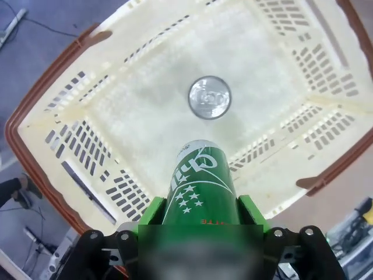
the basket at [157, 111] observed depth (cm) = 36.4
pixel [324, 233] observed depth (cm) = 45.4
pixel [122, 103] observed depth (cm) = 35.9
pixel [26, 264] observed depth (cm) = 159.7
